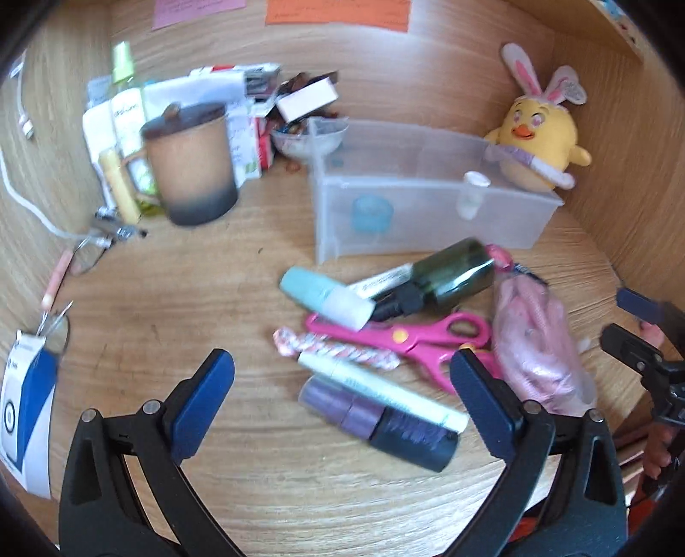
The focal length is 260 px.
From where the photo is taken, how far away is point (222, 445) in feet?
0.387

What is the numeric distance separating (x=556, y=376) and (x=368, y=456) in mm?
123

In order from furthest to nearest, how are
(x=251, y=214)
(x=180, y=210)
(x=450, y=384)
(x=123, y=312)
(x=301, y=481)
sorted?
(x=251, y=214), (x=180, y=210), (x=123, y=312), (x=450, y=384), (x=301, y=481)

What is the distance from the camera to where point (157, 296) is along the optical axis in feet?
0.598

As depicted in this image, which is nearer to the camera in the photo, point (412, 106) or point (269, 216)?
point (269, 216)

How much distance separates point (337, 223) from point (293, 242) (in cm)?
5.9

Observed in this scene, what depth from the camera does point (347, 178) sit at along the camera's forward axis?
0.164m

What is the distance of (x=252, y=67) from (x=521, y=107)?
1.350 ft

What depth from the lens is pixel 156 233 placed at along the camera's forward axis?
0.768 feet

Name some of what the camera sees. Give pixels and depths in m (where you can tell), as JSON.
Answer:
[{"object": "dark green bottle", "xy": [454, 274], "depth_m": 0.164}, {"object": "purple marker", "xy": [377, 422], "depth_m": 0.117}, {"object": "blue tape roll", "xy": [371, 213], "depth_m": 0.189}, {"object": "white tube", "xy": [381, 392], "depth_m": 0.136}, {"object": "clear plastic bin", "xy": [428, 206]}, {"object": "brown lidded mug", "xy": [189, 163], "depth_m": 0.190}]

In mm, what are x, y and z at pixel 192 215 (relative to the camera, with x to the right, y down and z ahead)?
(-151, -62, 228)

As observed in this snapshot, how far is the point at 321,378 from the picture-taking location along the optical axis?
137mm

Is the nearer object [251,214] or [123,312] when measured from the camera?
[123,312]

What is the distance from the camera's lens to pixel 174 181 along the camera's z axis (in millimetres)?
197

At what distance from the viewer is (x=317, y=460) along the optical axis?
0.119 meters

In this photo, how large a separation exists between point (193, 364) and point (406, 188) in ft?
0.622

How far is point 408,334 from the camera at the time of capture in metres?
0.161

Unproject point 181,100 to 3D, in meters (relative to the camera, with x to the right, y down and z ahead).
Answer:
(-0.170, -0.187, 0.191)
